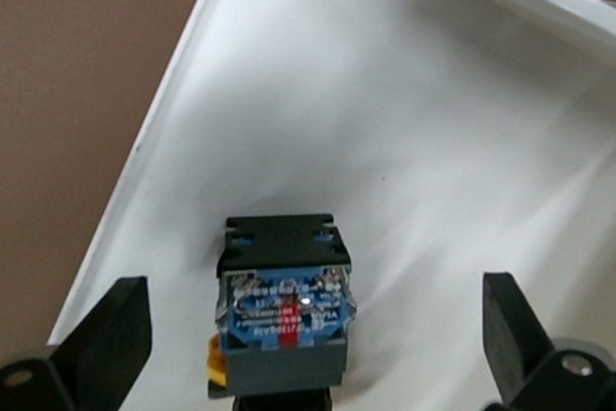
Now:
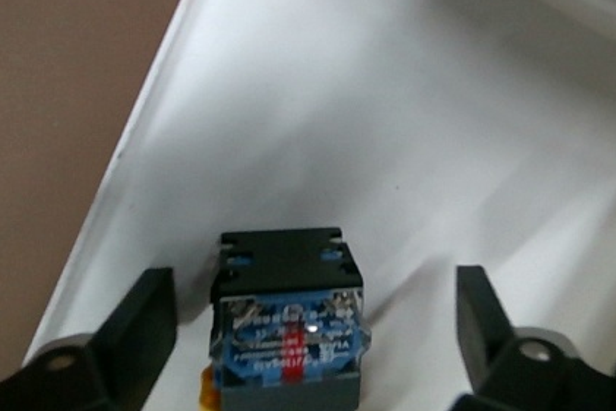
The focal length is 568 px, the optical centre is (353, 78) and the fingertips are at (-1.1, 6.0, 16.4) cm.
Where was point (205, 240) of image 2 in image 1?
[213, 224]
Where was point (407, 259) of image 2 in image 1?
[396, 242]
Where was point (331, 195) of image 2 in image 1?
[326, 185]
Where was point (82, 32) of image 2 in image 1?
[101, 34]
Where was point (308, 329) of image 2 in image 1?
[301, 301]
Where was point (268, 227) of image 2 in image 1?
[268, 213]
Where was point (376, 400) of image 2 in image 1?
[366, 367]
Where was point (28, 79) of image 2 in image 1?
[49, 77]
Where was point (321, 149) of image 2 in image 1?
[318, 145]
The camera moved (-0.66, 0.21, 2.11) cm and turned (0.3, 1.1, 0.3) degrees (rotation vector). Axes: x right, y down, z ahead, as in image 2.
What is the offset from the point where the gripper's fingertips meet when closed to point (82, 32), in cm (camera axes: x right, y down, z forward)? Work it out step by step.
In image 1: (101, 34)
Lens distortion: small
Corrected for the turn = (101, 34) rotated by (-0.3, -1.1, -0.3) degrees = (88, 38)
Disparity in x = 88 - 82 = 6 px, too small to triangulate
Depth by eye: about 32.7 cm
Right of the camera = (x - centre x) * depth / focal length = (82 - 353) * 32.7 / 568 = -15.6 cm
Down from the camera = (y - centre y) * depth / focal length = (32 - 78) * 32.7 / 568 = -2.6 cm
Offset = (right, down, depth) - fingertips = (-15.6, -2.6, 32.7) - (-1.1, 6.0, 16.4) = (-14.5, -8.6, 16.3) cm
Is that point where the fingertips would close? no
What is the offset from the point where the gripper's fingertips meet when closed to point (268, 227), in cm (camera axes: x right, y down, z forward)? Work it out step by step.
In image 1: (268, 213)
Lens distortion: small
Corrected for the turn = (268, 213) rotated by (-0.3, -1.1, -0.3) degrees = (257, 217)
Disparity in x = 257 - 268 = -11 px
Pixels from centre = 257 - 353 = -96 px
Depth = (focal length * move right - pixels from centre * move ahead) / disparity = (568 * (-0.66) - (-96) * 2.11) / (-11) = (-374.88 - (-202.56)) / (-11) = -172.32 / (-11) = 15.7 cm
Right of the camera = (x - centre x) * depth / focal length = (268 - 353) * 15.7 / 568 = -2.3 cm
Down from the camera = (y - centre y) * depth / focal length = (227 - 78) * 15.7 / 568 = 4.1 cm
Offset = (right, down, depth) - fingertips = (-2.3, 4.1, 15.7) - (-1.1, 6.0, 16.4) = (-1.2, -1.9, -0.7) cm
Is that point where the fingertips would close? no
